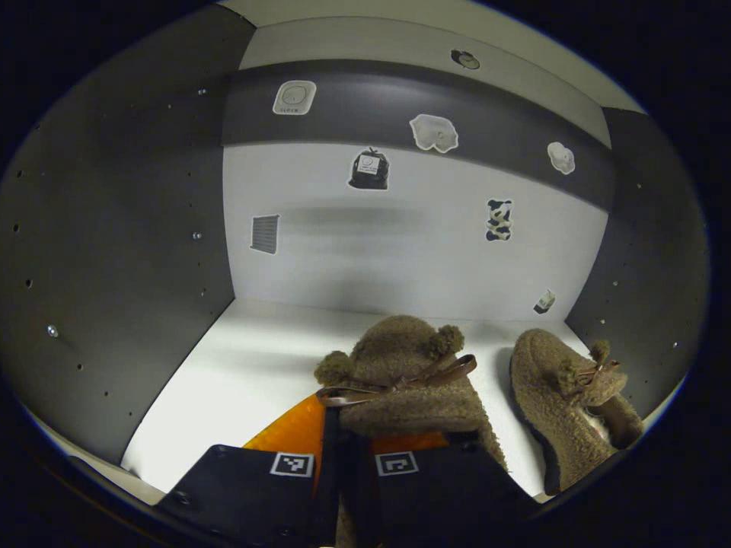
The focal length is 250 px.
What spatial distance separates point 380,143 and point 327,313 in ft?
0.65

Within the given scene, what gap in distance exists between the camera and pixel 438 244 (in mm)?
239

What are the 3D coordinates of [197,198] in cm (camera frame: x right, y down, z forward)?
(-14.3, -7.6, 16.5)

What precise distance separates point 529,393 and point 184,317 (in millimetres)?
281

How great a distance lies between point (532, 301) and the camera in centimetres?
27.1

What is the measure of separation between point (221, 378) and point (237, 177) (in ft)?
0.68

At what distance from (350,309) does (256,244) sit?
13.2cm

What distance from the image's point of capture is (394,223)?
0.751 feet

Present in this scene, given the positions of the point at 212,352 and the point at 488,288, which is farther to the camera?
the point at 488,288

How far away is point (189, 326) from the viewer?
16.6 cm

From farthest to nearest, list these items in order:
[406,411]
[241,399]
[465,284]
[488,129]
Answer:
[465,284], [488,129], [241,399], [406,411]

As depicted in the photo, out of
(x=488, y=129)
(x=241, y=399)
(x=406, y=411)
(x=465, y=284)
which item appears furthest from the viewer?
(x=465, y=284)

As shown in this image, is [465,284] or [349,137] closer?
[349,137]

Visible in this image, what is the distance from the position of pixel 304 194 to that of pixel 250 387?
19.3 cm

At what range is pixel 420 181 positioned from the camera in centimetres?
21.0

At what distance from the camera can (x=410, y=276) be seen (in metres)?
0.26

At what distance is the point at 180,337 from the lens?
0.497ft

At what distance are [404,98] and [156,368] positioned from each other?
333 millimetres

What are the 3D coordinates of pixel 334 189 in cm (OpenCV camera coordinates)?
(-2.7, -8.9, 21.2)

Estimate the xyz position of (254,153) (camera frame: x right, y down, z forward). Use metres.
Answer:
(-0.102, -0.132, 0.189)

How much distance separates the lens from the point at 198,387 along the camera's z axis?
0.13 meters

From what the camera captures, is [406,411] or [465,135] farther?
[465,135]

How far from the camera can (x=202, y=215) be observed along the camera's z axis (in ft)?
0.58
